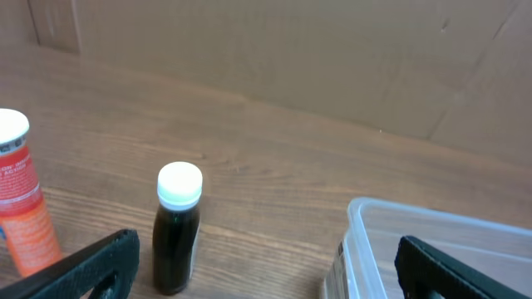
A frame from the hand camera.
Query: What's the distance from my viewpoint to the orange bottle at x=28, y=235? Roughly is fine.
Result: Its depth is about 185mm.
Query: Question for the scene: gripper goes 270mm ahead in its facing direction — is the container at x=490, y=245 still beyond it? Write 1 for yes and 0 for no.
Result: 0
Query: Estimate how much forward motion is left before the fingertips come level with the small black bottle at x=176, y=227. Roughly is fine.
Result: Around 73mm forward.
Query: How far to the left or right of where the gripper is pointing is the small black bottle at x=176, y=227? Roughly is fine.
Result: Probably 62mm left.
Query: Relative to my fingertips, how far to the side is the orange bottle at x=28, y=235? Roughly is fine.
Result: Probably 164mm left.
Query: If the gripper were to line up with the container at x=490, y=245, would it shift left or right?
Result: Confirmed: right.
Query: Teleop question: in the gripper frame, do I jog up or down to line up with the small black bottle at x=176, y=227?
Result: Move down.
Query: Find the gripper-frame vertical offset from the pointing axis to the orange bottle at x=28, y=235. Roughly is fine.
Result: Move the gripper 62mm down.
